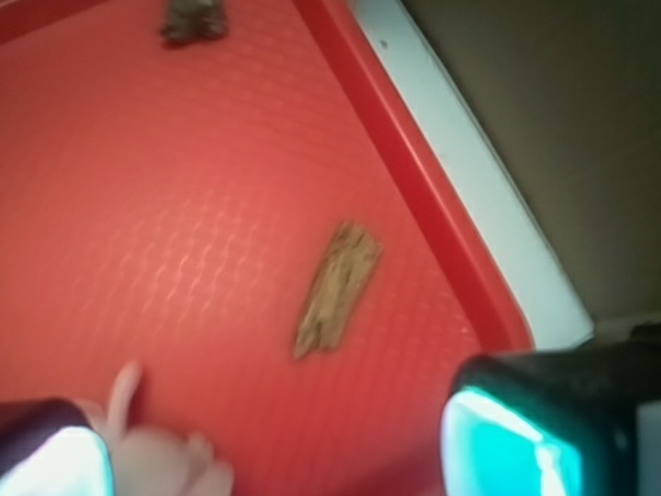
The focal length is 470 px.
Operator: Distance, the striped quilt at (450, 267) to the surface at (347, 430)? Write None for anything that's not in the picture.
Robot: None
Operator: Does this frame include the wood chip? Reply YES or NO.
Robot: YES
